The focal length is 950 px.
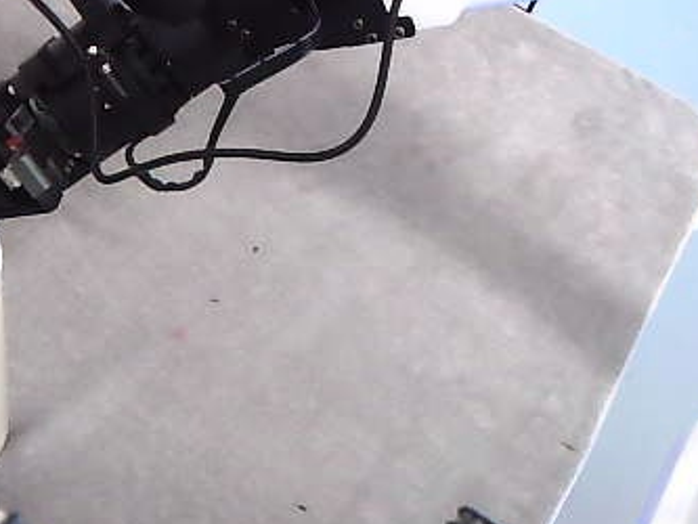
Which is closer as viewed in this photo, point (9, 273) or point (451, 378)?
point (9, 273)

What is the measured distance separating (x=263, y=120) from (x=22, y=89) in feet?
0.83

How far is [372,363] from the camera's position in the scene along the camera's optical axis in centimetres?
61.5

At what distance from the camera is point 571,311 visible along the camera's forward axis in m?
0.69

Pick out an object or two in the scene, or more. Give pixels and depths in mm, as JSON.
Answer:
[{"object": "grey mat", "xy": [349, 353], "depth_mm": 616}]

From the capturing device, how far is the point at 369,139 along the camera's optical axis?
0.74m

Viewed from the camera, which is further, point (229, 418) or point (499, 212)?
point (499, 212)

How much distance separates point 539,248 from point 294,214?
181 mm

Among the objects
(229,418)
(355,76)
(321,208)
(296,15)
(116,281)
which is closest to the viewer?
(296,15)

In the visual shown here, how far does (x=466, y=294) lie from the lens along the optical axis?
0.67 metres

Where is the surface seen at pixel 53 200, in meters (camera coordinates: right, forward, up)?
(-0.167, 0.529, 0.036)

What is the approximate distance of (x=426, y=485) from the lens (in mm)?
574

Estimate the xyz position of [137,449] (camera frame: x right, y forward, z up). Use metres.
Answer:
(-0.122, 0.535, -0.108)

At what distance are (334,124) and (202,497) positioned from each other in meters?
0.33

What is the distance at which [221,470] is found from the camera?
0.54 meters

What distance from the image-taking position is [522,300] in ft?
2.23

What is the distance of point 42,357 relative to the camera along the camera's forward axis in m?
0.55

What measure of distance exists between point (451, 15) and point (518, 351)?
0.899ft
